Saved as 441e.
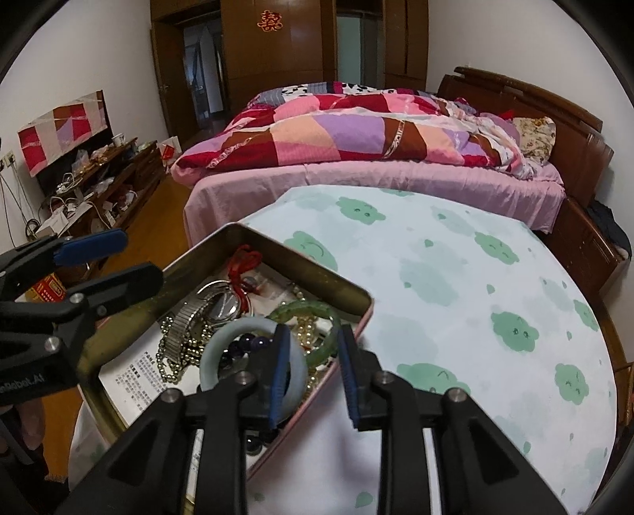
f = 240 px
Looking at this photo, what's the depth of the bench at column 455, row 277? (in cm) 22.3 centimeters.
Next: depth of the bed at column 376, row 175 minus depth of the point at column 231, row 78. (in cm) -146.4 centimeters.
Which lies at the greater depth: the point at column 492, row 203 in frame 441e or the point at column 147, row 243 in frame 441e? The point at column 147, row 243 in frame 441e.
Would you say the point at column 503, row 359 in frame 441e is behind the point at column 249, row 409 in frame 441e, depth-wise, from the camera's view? Yes.
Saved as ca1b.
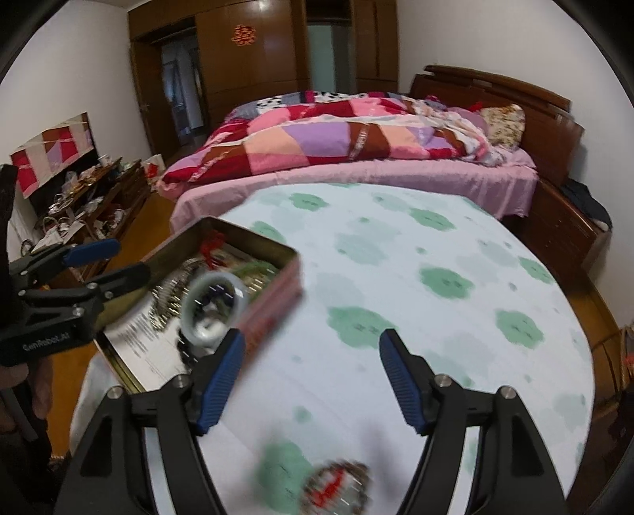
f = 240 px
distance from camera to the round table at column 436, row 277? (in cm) 25.1 centimeters.
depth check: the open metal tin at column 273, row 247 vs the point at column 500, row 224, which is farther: The point at column 500, row 224.
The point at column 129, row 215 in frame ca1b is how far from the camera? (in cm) 156.0 centimeters.
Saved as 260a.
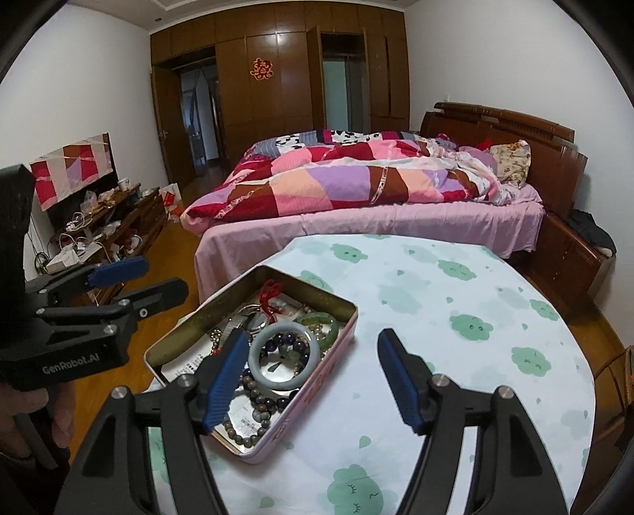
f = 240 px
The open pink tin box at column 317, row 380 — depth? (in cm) 21.2 centimeters.
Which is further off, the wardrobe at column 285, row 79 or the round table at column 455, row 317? The wardrobe.
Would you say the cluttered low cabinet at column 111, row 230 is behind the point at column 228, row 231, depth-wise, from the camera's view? Yes.
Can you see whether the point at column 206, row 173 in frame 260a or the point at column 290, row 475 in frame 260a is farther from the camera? The point at column 206, row 173 in frame 260a.
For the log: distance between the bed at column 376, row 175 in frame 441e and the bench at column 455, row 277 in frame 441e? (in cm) 62.1 centimeters.
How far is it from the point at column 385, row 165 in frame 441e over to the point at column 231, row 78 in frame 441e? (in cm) 277.8 centimeters.
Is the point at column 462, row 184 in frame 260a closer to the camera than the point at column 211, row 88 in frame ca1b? Yes.
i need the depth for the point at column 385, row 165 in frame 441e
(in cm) 75.5 centimeters.
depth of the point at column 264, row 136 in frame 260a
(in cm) 285.1 centimeters.
